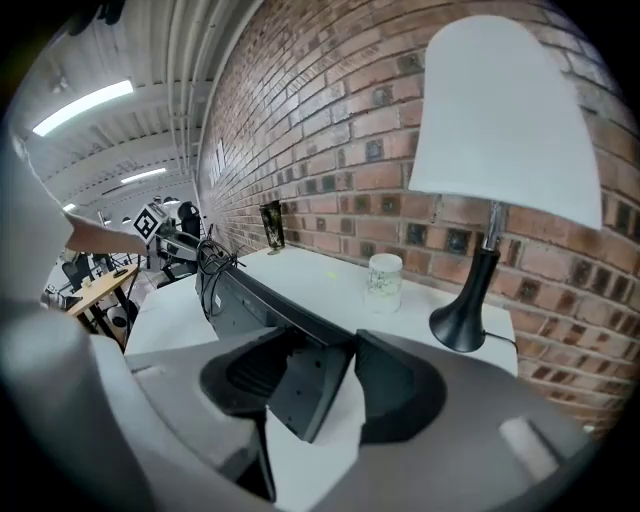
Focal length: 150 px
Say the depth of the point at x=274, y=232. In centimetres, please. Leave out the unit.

58.8

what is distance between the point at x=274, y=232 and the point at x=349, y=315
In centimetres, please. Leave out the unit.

45.6

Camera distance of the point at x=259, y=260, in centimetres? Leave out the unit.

54.0

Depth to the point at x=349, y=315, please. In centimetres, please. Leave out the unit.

25.2

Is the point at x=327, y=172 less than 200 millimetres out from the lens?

no

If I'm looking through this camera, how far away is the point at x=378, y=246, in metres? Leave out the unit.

0.360

